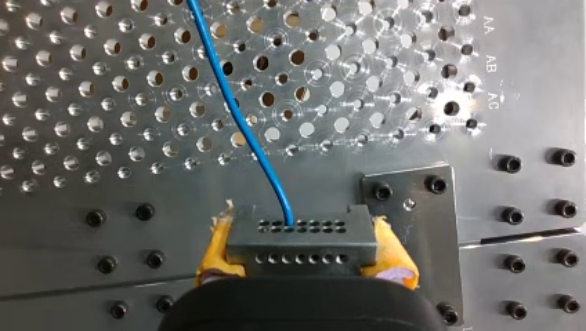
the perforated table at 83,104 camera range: 0.238 metres
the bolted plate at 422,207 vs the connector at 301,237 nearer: the connector
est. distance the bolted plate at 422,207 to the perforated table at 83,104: 0.202 metres
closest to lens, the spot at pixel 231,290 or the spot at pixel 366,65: the spot at pixel 231,290
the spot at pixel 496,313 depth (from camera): 0.254 metres
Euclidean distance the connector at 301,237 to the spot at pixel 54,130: 0.197 metres
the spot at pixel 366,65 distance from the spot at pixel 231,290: 0.177 metres
